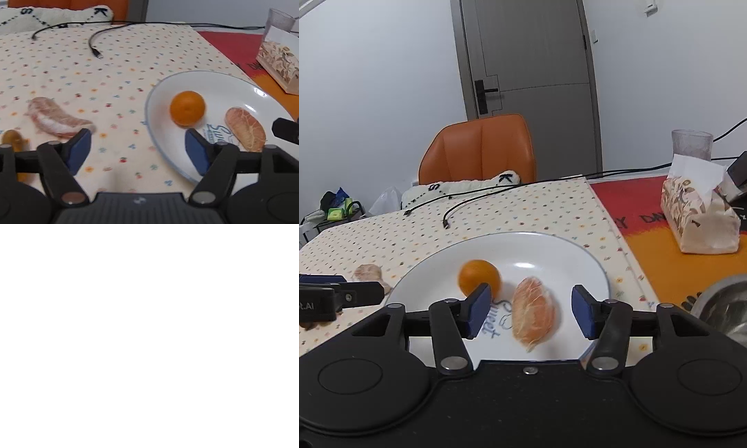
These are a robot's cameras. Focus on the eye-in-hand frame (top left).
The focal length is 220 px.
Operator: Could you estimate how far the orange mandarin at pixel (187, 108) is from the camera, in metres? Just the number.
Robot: 0.250
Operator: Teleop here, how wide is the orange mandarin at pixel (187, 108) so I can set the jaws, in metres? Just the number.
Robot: 0.043
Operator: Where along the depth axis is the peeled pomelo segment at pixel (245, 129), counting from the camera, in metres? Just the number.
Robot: 0.252
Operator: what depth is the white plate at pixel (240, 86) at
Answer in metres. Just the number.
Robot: 0.308
